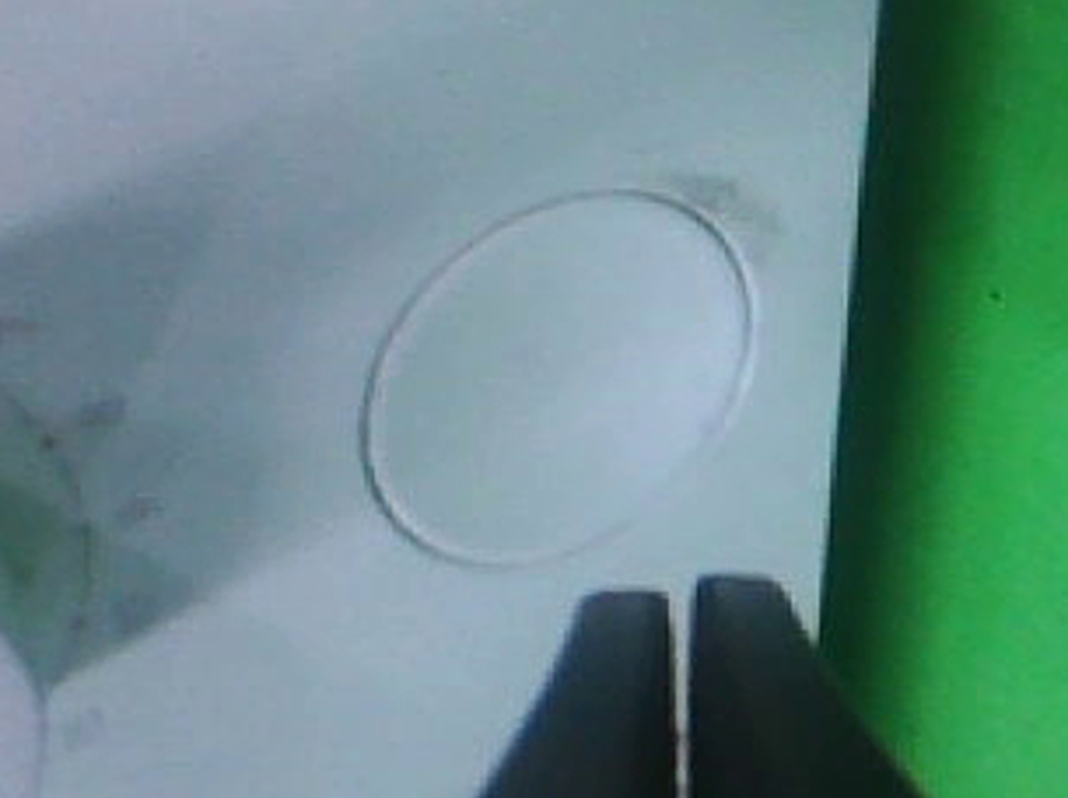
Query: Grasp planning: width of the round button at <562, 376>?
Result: roughly 1.4 inches
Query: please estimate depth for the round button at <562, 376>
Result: roughly 5.5 inches
